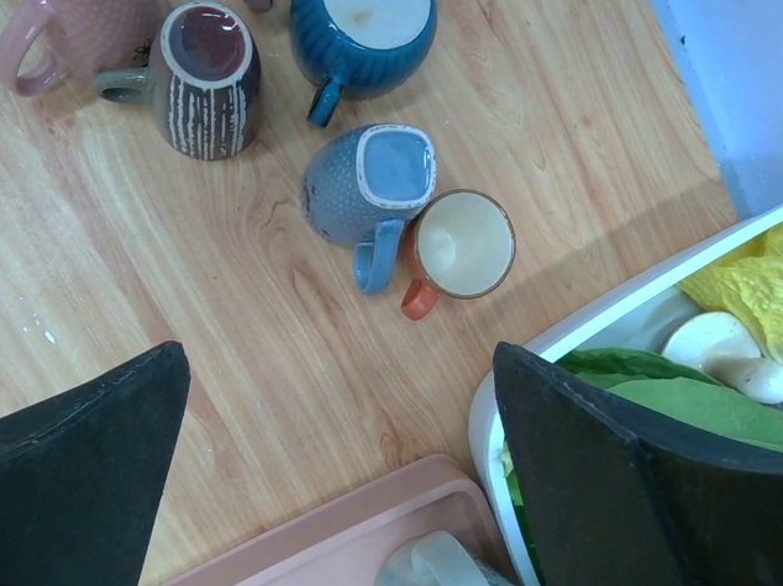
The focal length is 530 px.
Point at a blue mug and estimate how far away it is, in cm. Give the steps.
Pixel: (363, 40)
Edges: (298, 63), (420, 63)
Size in the image = 420 - 298 = 122 px
True size ≈ 7.2 cm
Distance = focal length × true size / size in the image = 530 × 7.2 / 122 = 31.3 cm
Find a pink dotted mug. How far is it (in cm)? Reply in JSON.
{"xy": [101, 31], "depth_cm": 24.2}
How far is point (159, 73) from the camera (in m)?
0.249
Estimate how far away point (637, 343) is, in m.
0.398
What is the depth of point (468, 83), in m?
0.371
